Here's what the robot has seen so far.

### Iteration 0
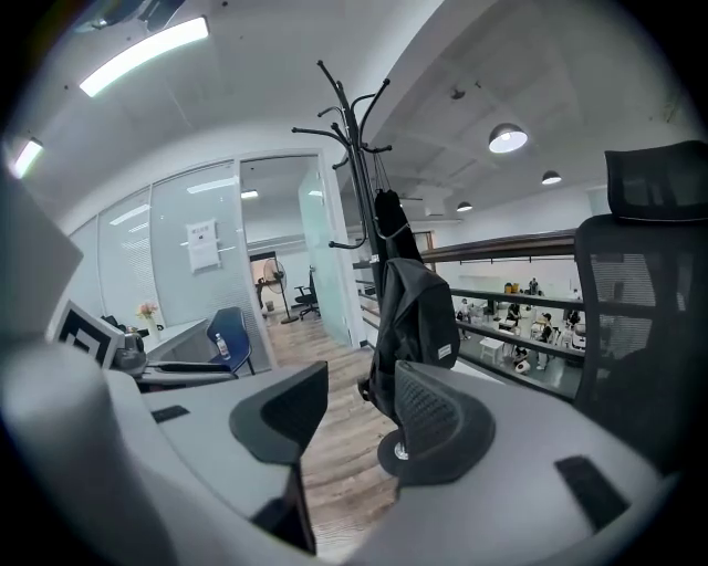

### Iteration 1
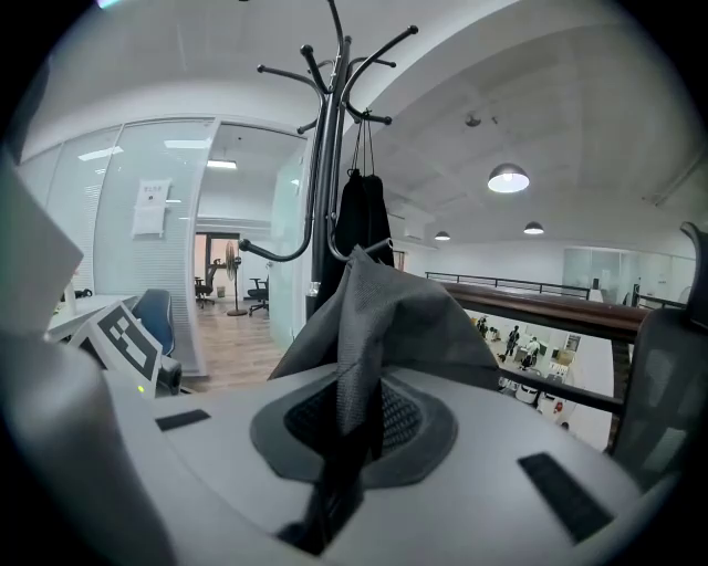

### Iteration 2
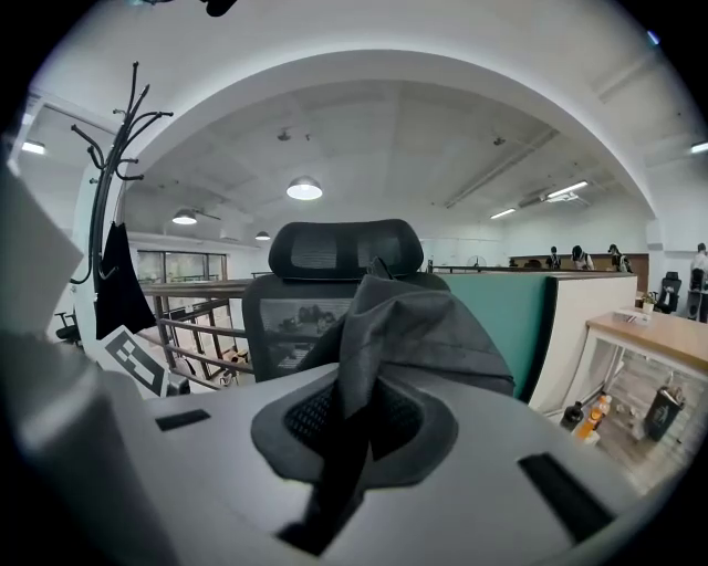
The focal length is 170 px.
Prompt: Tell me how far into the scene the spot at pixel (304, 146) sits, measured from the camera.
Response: 2.42 m

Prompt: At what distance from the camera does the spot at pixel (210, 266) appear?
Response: 4.51 m

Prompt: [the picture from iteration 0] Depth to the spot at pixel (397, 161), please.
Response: 3.33 m

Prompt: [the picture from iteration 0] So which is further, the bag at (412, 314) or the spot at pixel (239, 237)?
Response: the spot at pixel (239, 237)

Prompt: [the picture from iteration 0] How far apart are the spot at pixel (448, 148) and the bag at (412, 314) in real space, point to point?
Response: 4.20 m

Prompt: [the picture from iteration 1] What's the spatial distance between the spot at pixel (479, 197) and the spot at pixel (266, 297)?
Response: 5.30 m

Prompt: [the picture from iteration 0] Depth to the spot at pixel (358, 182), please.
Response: 0.47 m

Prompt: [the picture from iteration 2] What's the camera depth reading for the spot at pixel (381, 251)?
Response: 0.40 m

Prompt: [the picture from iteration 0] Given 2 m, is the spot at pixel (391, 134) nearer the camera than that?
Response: no

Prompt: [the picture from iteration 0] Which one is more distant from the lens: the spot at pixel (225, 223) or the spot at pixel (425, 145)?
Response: the spot at pixel (425, 145)

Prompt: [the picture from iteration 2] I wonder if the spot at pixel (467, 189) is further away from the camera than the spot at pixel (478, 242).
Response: no

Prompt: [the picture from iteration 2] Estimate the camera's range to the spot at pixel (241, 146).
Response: 2.07 m

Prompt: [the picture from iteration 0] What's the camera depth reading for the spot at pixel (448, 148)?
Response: 2.79 m

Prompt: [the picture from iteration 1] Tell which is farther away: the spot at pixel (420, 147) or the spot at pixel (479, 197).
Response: the spot at pixel (479, 197)

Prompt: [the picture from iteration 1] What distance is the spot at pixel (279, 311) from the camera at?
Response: 1.81 m

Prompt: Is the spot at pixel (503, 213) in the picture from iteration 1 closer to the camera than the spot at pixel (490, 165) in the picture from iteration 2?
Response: no

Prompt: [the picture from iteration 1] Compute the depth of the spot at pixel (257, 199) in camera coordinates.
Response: 3.07 m

